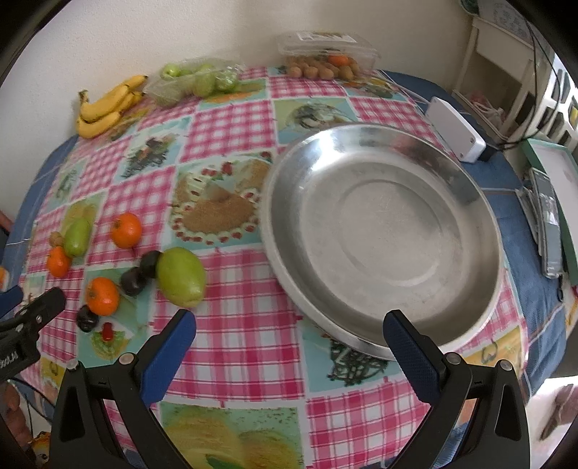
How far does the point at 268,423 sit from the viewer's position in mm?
121

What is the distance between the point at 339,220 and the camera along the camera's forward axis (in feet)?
0.63

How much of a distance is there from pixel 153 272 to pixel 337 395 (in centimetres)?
17.2

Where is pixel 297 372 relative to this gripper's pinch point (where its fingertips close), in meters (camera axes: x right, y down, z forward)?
(0.006, 0.052, 0.010)

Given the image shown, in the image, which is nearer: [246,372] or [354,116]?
[246,372]

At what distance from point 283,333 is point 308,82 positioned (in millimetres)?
400

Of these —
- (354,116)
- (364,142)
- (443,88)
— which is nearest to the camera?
(364,142)

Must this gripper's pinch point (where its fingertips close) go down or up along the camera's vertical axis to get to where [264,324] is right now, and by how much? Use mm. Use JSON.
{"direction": "down", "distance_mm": 20}

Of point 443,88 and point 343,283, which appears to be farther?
point 443,88

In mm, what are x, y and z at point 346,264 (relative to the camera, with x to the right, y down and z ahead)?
(48, 13, 174)

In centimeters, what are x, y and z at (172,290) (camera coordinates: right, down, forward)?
(-8.3, 3.1, 14.2)

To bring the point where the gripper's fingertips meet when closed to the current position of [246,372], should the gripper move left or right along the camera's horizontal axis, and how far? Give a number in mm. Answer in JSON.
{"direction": "left", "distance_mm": 31}

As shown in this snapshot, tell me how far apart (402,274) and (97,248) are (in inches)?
12.81

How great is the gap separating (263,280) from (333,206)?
0.09m

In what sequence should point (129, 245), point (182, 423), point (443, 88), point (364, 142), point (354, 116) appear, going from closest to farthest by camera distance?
point (182, 423) < point (129, 245) < point (364, 142) < point (354, 116) < point (443, 88)

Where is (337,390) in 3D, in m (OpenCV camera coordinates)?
(0.035, 0.102, 0.131)

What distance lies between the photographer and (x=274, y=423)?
0.12 meters

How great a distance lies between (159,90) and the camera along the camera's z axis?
26.2cm

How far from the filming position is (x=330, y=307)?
0.489 feet

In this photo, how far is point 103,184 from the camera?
23.7cm

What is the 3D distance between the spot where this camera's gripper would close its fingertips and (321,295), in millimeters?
35

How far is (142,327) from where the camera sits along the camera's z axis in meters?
0.15

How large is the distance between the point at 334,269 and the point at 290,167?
96 mm

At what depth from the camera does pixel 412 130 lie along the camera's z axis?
0.824 feet

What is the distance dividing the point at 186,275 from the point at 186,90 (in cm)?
34.5

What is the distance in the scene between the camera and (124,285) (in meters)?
0.15
